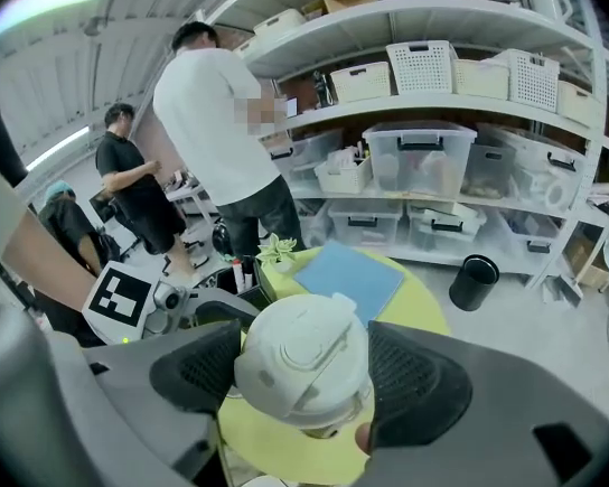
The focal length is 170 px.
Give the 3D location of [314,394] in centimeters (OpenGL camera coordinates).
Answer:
(0.5, -7.5, -6.8)

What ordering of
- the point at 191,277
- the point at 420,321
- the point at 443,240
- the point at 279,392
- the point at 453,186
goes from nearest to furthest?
the point at 279,392
the point at 420,321
the point at 453,186
the point at 443,240
the point at 191,277

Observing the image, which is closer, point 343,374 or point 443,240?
point 343,374

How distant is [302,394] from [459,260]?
1189 millimetres

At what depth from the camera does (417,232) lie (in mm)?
876

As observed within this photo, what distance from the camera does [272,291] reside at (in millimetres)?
362

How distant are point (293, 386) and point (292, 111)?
1308mm

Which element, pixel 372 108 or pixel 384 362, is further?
pixel 372 108

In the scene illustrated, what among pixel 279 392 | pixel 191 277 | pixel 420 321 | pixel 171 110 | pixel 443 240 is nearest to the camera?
pixel 279 392

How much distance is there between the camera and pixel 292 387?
69mm

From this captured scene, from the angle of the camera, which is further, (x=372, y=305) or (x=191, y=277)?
(x=191, y=277)

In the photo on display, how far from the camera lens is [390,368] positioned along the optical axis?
6.4cm

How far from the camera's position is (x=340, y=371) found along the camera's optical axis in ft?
0.247

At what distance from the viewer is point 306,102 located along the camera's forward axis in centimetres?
114.0

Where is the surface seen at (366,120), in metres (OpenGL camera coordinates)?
(0.453, 0.897, -1.030)

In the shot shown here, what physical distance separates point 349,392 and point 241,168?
70.0 cm

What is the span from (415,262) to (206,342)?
1.299m

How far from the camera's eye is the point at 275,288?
1.323ft

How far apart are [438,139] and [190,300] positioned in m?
0.782

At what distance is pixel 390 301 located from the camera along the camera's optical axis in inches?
12.18

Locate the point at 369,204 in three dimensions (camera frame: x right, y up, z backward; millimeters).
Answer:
(379, 226, -929)

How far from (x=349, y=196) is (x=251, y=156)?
52.0 centimetres

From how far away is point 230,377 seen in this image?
0.238 feet
